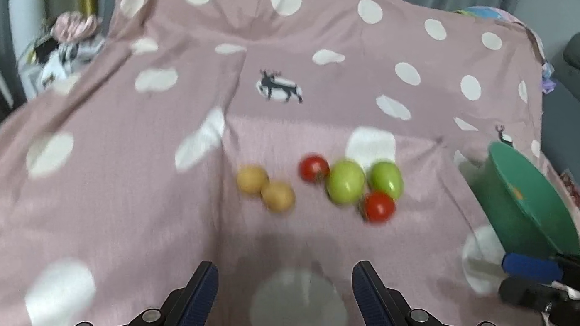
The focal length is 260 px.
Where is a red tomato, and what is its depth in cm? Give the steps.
Location: (314, 168)
Endpoints: (311, 182), (316, 154)
Span in pixels = sqrt((316 - 311)^2 + (182 - 154)^2) = 28 px
Physical span ≈ 2.6 cm
Distance from the camera = focal length * physical span / span in pixels = 260 * 2.6 / 28 = 24.1 cm
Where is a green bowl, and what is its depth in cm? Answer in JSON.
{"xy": [503, 185], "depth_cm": 19.4}
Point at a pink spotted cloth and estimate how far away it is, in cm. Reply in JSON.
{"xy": [104, 190], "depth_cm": 18.9}
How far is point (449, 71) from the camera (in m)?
0.500
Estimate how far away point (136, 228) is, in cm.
17.4
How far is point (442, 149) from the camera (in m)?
0.284
